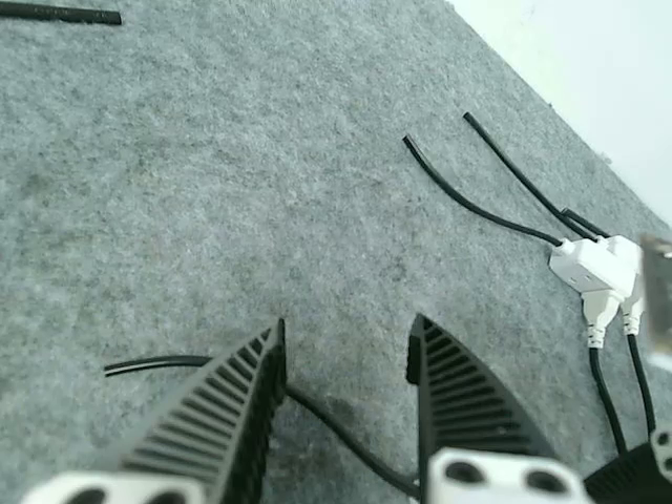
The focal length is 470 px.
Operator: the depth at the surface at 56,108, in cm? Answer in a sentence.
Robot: The surface at 56,108 lies at roughly 17.8 centimeters from the camera.
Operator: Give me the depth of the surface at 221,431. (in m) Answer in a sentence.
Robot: The camera is separated from the surface at 221,431 by 0.087 meters.
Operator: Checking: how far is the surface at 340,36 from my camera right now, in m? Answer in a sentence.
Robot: The distance from the camera to the surface at 340,36 is 0.294 meters.
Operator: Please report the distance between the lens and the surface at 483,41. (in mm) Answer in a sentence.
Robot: The surface at 483,41 is at a depth of 407 millimeters.
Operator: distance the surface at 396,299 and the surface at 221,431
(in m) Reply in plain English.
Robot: Straight-line distance, the surface at 396,299 to the surface at 221,431: 0.158 meters.
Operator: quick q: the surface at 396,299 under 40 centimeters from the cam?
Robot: yes
